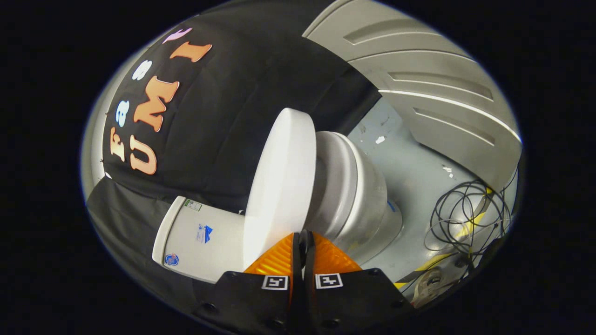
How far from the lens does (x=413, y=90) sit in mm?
208

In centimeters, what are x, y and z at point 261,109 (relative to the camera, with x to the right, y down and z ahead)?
(-25.4, -46.1, 84.4)

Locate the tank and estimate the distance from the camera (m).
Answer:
(199,242), 0.358 m

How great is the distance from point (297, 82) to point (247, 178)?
2.891 ft

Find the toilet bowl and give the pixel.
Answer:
[358, 195]

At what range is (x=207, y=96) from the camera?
68.2cm

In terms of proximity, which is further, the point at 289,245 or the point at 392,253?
the point at 392,253

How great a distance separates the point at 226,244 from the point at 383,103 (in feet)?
3.861

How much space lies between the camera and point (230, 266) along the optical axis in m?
0.347

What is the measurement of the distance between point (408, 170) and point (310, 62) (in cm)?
90.7

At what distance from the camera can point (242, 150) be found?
982mm

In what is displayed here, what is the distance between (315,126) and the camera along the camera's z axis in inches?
39.84

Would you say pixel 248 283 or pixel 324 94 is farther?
pixel 324 94

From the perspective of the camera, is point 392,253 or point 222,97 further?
point 222,97

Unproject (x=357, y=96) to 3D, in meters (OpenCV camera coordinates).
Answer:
(0.405, -0.650, 0.931)

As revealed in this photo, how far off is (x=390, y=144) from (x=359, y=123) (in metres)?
0.389

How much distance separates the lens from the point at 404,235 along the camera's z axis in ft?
1.347

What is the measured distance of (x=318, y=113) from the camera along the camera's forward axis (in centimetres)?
95.8

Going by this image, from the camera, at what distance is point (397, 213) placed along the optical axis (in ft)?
1.392
